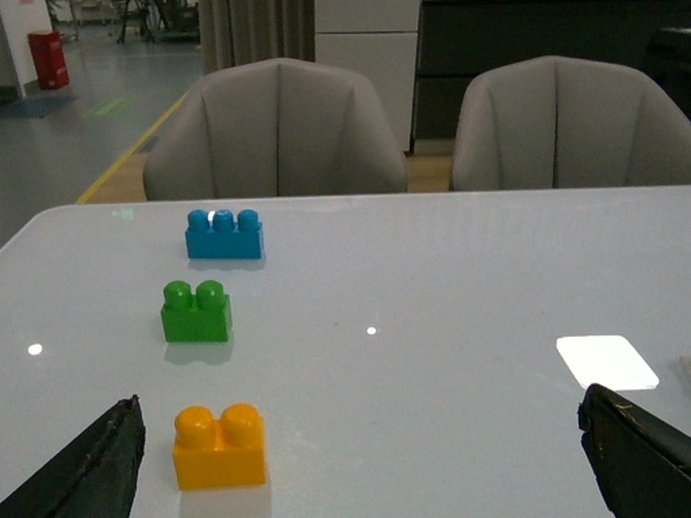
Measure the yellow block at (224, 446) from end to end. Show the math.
Real size: about 6.4 cm
Opposite edges: (173, 449), (264, 444)
Apparent size = sqrt((264 - 173)^2 + (449 - 444)^2) = 91 px
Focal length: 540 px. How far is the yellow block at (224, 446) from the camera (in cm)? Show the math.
Distance from the camera = focal length * real size / apparent size = 540 * 6.4 / 91 = 38.0 cm
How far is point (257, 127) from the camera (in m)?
1.036
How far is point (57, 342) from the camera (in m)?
0.562
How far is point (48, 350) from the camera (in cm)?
55.1
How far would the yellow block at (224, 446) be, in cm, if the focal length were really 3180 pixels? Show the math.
Distance from the camera = focal length * real size / apparent size = 3180 * 6.4 / 91 = 223.6 cm
